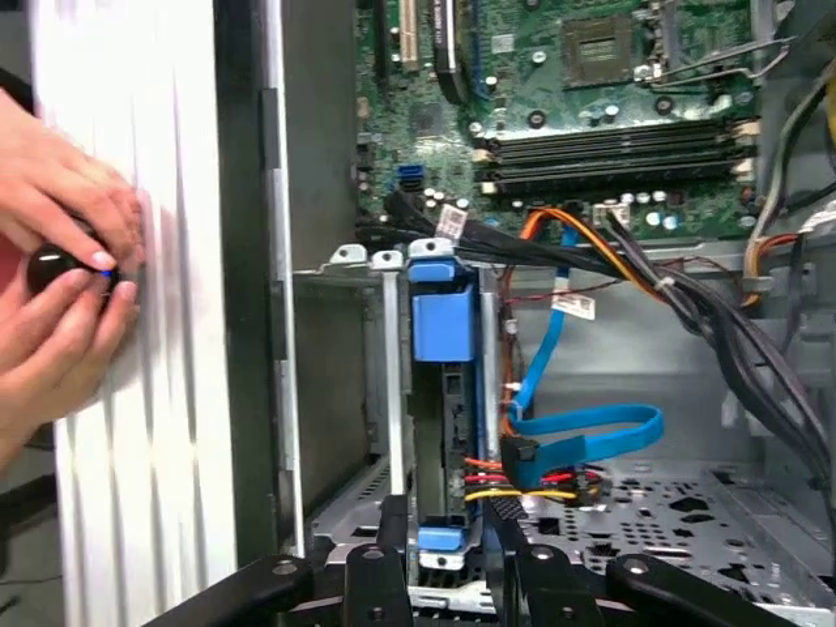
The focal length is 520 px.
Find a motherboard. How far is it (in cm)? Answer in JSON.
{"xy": [503, 107], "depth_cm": 33.3}
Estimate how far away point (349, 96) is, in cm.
34.2
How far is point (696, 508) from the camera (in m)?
0.28
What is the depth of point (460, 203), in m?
0.34
